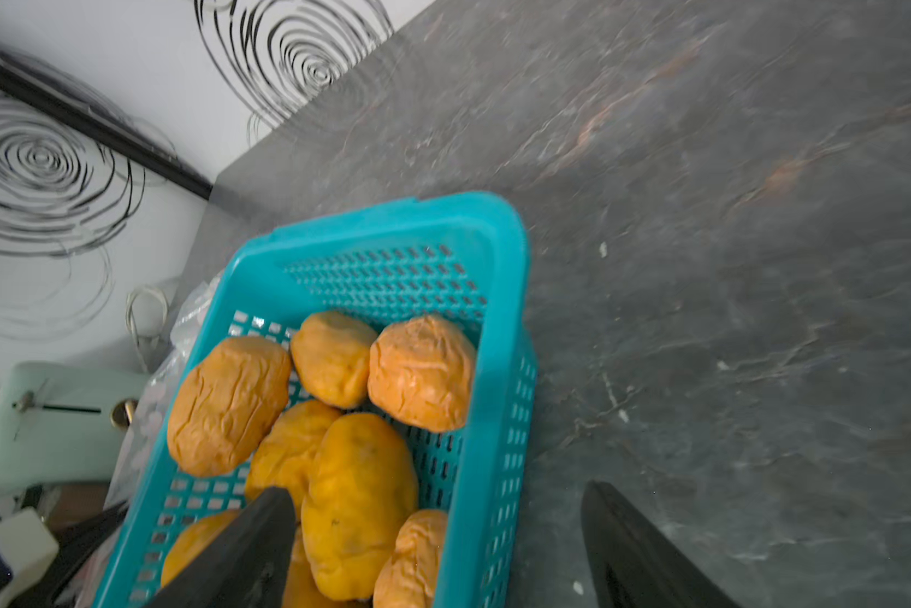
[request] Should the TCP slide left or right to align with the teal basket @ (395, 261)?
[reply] To center on the teal basket @ (395, 261), the arm must translate left.
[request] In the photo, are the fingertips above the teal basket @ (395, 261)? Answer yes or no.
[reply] No.
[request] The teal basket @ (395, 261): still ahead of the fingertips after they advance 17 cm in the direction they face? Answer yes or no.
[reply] no
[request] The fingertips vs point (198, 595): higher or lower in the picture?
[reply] In the picture, the fingertips appear higher than point (198, 595).
